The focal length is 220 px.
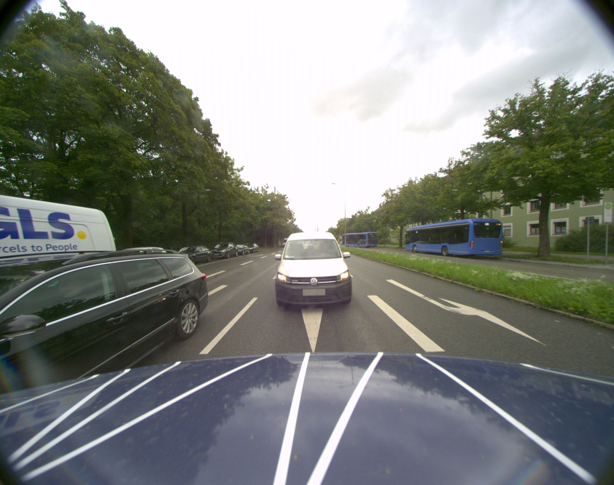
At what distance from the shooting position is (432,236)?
26.1 meters

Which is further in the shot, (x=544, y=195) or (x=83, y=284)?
(x=544, y=195)

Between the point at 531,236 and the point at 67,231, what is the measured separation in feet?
133

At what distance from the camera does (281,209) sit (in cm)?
4200

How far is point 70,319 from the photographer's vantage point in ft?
7.19

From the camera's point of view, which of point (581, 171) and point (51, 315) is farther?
point (581, 171)

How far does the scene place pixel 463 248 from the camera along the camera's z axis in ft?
59.6

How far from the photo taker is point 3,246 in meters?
3.88

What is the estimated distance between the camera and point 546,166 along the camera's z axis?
39.3 feet

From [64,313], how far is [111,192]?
28.1m

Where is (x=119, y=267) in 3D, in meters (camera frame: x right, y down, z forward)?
(-2.49, 0.30, 2.85)

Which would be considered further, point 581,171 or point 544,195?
point 544,195

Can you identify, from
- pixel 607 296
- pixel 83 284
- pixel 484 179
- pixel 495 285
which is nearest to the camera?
pixel 83 284

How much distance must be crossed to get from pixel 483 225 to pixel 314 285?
60.9 feet

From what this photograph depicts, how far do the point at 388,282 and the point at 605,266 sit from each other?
14423 millimetres

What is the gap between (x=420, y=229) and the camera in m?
25.4

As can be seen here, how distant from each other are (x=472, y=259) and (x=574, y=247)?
9.21 m

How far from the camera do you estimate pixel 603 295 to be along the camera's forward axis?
12.5 ft

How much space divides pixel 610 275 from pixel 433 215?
807 inches

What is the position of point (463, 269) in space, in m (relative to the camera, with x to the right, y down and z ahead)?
(5.81, 0.93, 8.07)

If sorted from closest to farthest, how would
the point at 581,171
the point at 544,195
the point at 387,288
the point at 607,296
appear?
1. the point at 607,296
2. the point at 387,288
3. the point at 581,171
4. the point at 544,195

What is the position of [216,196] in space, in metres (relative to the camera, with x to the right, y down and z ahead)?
(-9.07, -4.71, 21.25)

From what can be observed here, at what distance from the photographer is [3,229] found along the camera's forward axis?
13.0 ft
